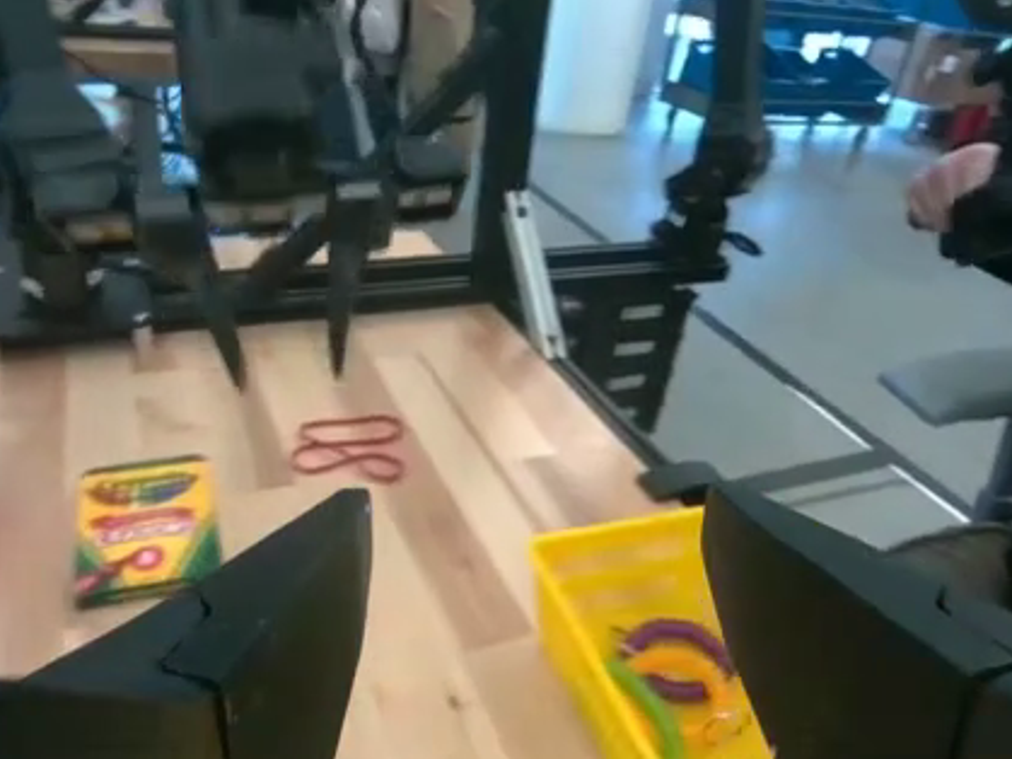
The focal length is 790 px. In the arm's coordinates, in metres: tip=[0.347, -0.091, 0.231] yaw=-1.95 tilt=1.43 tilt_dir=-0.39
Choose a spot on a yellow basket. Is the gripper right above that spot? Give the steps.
Yellow basket: at (619, 571)
Spot straight below the gripper: below the picture
Gap right in the picture ≈ 0.080 m
Gap up in the picture ≈ 0.228 m
Picture right, in the arm's axes = (cos(yaw), sin(yaw)) = (cos(-1.95), sin(-1.95)) = (-0.370, -0.929)
Picture up, in the arm's axes = (-sin(yaw), cos(yaw)) = (0.929, -0.370)
Move = gap right · picture right + gap up · picture up = 0.080 · (-0.370, -0.929) + 0.228 · (0.929, -0.370) = (0.182, -0.159) m
Target = tip + move = (0.347, -0.091) + (0.182, -0.159) = (0.529, -0.250) m
Distance to move = √(0.182² + (-0.159)²) = 0.242 m
Lined up (within 0.02 m)? 0.242 ≥ 0.02, so no
